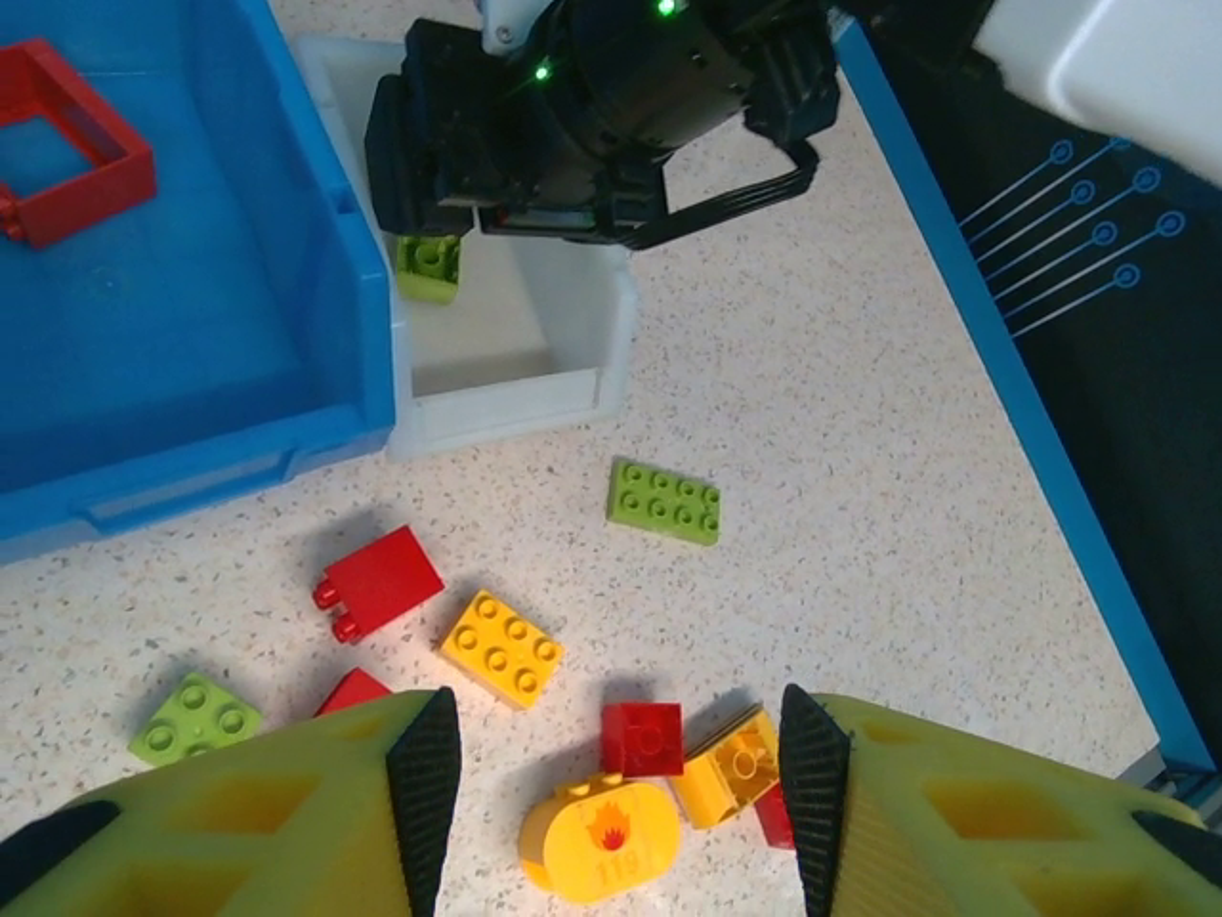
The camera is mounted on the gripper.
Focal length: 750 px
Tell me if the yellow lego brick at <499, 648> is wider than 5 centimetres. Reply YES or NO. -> NO.
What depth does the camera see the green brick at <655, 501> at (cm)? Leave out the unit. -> 39.3
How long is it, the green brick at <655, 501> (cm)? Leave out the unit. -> 6.2
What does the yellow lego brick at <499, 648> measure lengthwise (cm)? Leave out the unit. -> 4.7
